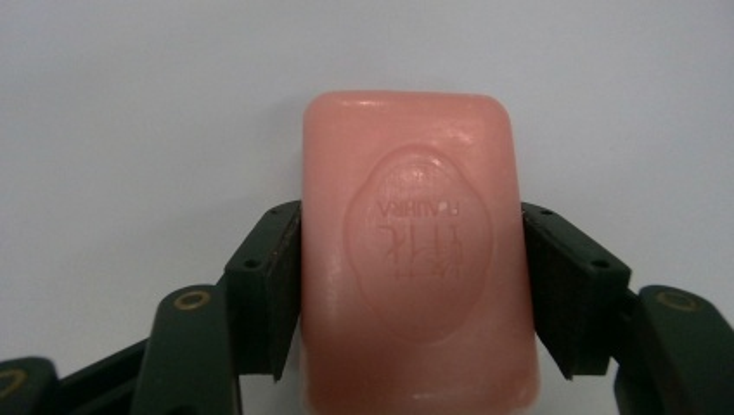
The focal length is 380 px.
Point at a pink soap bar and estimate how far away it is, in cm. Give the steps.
Location: (416, 320)
Endpoints: (303, 253), (523, 253)
Span in the image = 523 - 303 = 220 px
True span ≈ 4.9 cm
Distance from the camera = focal length * true span / span in the image = 380 * 4.9 / 220 = 8.5 cm
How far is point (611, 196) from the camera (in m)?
0.12
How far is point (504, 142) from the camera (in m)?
0.09
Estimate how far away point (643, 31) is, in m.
0.13
